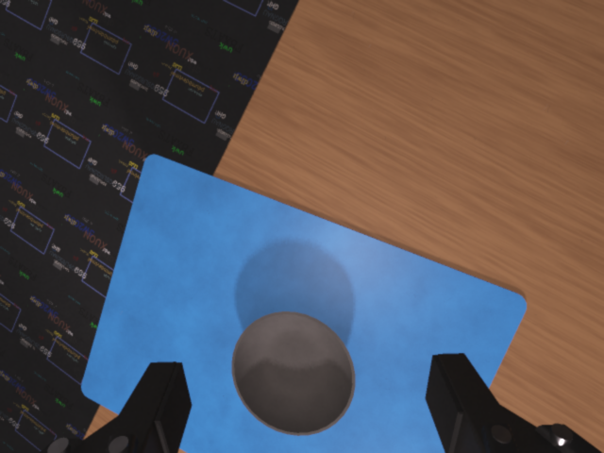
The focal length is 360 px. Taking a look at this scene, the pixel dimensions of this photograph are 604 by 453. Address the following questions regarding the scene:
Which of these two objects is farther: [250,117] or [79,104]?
[79,104]

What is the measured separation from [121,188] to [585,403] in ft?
4.621

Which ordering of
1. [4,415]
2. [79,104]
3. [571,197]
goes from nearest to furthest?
[571,197]
[79,104]
[4,415]

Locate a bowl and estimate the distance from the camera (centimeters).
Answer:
(293,373), 39.3 centimeters

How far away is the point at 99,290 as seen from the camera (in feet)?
4.595

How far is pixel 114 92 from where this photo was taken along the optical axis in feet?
4.332

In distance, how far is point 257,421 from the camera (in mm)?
412

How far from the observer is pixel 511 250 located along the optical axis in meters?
0.341

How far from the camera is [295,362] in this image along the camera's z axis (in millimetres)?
392

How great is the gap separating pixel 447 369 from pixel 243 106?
3.980 feet

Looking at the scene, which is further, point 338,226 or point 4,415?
point 4,415

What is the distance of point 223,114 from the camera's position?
123.3 cm

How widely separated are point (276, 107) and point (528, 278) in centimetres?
30.0

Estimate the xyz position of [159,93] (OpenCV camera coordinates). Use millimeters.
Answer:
(-502, -469, 1280)

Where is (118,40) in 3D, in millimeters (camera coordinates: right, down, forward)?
(-660, -670, 1301)

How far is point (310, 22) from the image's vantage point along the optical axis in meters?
0.367

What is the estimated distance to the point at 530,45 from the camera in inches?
12.81

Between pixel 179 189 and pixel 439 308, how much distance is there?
1.004 ft
